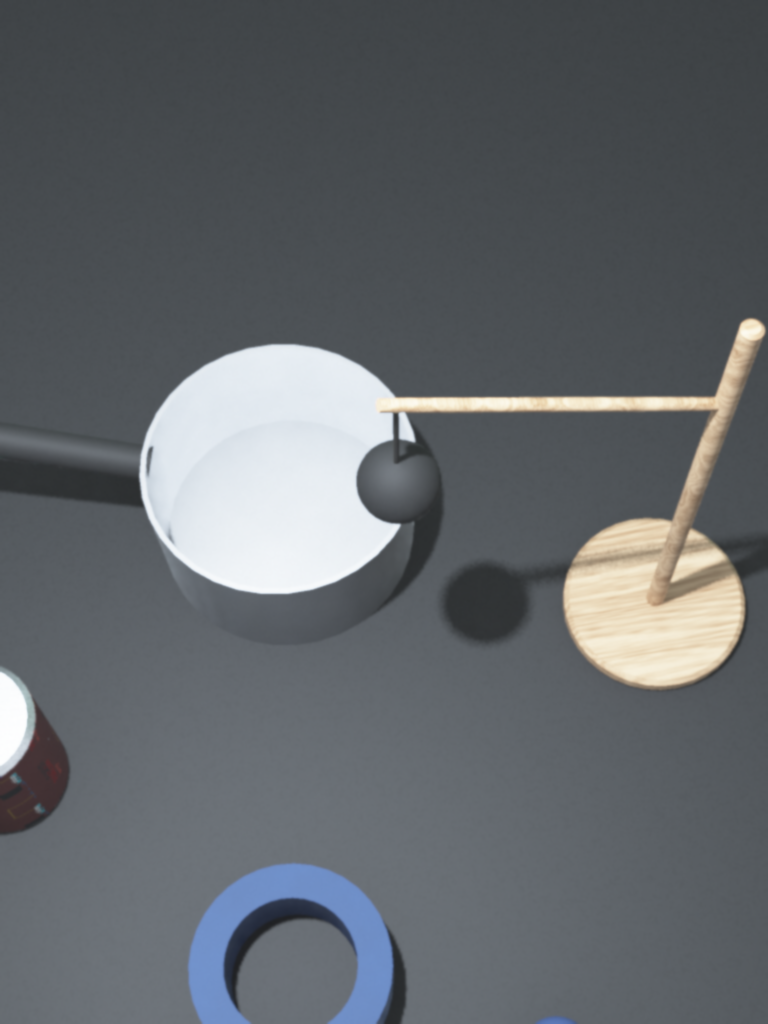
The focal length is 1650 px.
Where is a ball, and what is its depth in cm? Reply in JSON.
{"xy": [398, 482], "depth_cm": 80.2}
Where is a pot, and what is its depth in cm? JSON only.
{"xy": [258, 490], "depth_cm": 110.1}
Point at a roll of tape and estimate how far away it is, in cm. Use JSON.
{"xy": [278, 901], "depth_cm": 94.7}
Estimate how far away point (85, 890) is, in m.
0.994
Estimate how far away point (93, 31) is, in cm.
127.4
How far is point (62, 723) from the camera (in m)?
1.039
